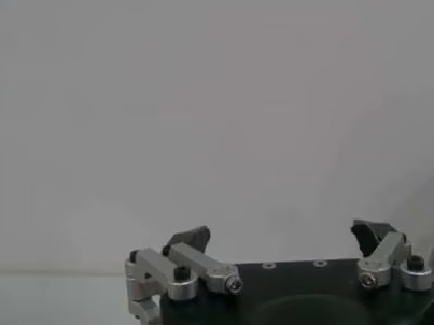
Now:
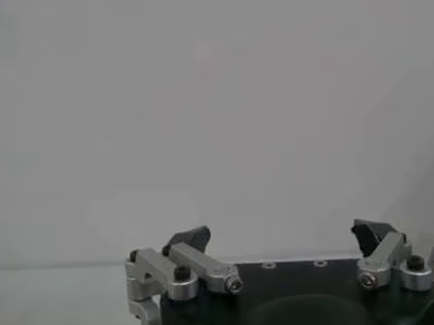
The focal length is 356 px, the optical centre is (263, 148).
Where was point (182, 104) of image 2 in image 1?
[159, 111]
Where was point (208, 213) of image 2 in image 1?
[175, 228]
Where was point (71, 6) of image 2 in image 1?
out of view
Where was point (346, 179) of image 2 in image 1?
[322, 204]
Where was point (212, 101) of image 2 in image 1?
[191, 111]
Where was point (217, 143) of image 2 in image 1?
[191, 155]
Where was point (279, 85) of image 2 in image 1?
[262, 100]
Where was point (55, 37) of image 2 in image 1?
[31, 27]
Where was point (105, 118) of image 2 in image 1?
[75, 118]
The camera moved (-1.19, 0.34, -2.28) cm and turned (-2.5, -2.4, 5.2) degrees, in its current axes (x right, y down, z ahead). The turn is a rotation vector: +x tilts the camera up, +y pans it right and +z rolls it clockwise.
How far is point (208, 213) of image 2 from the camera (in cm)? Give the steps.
In image 1: (175, 228)
Lens distortion: small
Corrected for the turn = (175, 228) rotated by (2.5, 2.4, -5.2) degrees = (198, 218)
Shift in x = 198 - 208 = -10 px
Pixels from centre = 198 - 263 = -65 px
Depth = (focal length × move right - pixels from centre × move ahead) / shift = (356 × (-1.19) - (-65) × (-2.28)) / (-10) = (-423.64 - 148.2) / (-10) = -571.84 / (-10) = 57.2 cm
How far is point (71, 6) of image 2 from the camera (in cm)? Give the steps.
In image 1: out of view, so can't triangulate
Estimated depth ≈ 50.9 cm
